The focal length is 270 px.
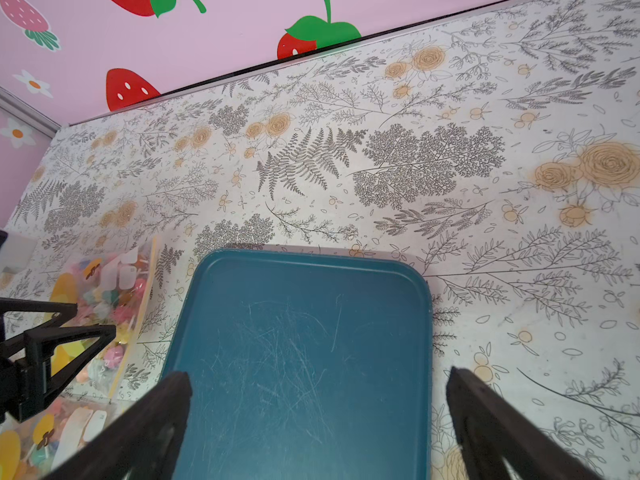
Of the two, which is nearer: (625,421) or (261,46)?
(625,421)

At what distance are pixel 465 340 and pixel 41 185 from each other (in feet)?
2.74

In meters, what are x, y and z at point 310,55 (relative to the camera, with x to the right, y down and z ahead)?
(-0.017, -0.294, 0.453)

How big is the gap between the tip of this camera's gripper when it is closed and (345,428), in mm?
162

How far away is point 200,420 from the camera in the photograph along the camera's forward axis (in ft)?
0.88

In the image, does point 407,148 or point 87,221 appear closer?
point 407,148

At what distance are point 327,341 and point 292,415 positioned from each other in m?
0.07

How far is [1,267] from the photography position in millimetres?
511

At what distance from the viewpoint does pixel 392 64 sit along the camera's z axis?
0.36m

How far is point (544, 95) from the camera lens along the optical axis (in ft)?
0.91

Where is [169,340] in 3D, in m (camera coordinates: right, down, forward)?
(-0.182, 0.112, 0.323)

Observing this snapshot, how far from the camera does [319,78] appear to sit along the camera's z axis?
402 mm

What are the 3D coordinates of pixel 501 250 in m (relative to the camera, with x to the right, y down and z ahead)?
(0.161, 0.008, 0.240)

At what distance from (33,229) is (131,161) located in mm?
244

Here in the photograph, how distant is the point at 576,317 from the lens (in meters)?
0.21

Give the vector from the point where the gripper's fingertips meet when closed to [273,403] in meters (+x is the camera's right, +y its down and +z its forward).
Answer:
(-0.042, 0.091, 0.153)

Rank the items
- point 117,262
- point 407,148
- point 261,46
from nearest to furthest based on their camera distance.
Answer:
point 407,148, point 117,262, point 261,46

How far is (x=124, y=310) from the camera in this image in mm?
322

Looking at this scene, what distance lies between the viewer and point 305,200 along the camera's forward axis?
33.1cm

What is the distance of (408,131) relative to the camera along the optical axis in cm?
31.7

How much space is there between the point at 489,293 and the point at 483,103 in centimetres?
19.9

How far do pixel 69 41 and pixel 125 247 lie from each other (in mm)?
400

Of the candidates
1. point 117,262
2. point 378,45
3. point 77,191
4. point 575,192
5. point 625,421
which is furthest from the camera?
point 77,191

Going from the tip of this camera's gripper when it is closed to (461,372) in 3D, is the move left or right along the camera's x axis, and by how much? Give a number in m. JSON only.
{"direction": "right", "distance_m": 0.048}

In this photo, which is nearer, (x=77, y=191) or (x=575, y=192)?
(x=575, y=192)

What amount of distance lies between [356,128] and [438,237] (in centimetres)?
17.0

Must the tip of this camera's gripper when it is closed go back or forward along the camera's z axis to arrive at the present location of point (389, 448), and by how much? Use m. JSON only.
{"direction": "forward", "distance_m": 0.116}
